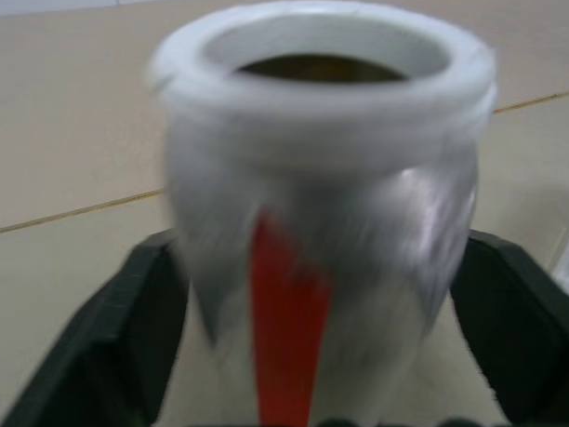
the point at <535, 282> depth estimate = 67 mm.
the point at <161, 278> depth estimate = 73 mm.
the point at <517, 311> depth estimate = 67 mm.
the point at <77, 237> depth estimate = 162 mm.
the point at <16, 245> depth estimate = 158 mm.
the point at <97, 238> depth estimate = 162 mm.
